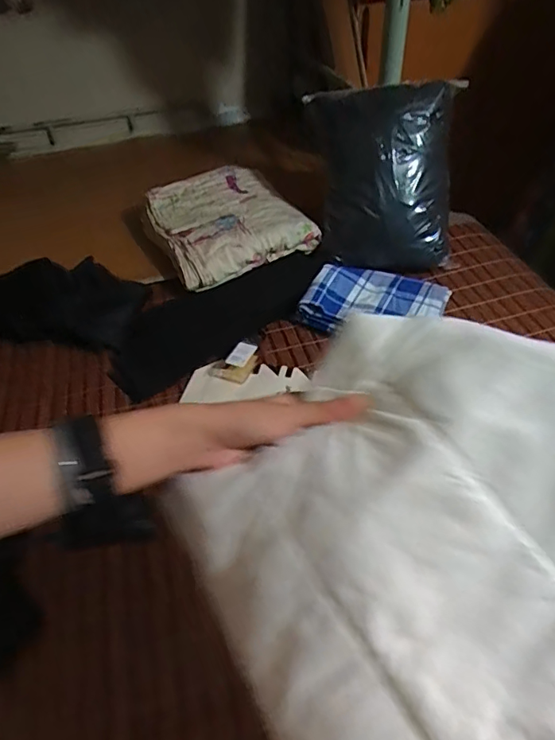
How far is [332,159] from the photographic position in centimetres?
102.0

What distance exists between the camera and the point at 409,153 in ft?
3.321

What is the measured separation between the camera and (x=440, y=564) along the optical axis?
31.3 cm

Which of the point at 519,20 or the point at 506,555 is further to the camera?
the point at 519,20

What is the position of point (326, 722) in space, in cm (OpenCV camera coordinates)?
(3.0, 21.6, 30.5)

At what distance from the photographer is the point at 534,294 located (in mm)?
1032

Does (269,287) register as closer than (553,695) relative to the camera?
No

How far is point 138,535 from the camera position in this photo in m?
0.395

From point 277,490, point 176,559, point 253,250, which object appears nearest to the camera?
point 277,490

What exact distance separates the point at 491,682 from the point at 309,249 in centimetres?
95.1

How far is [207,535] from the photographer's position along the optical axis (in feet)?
1.255

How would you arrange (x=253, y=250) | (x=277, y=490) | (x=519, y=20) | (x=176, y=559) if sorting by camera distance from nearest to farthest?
(x=277, y=490), (x=176, y=559), (x=253, y=250), (x=519, y=20)

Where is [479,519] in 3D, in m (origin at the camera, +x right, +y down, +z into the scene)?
(0.128, 0.095, 0.316)

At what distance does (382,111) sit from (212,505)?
0.880m

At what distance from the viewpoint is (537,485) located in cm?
31.3

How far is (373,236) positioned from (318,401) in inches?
30.64

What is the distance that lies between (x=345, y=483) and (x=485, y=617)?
11.5 cm

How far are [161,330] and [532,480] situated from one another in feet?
3.173

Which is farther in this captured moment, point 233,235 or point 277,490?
point 233,235

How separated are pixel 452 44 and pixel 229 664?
123.9 centimetres

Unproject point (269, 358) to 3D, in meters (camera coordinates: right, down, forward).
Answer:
(-0.015, -0.023, 0.992)

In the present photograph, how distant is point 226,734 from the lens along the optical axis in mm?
599

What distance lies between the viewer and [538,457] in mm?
317
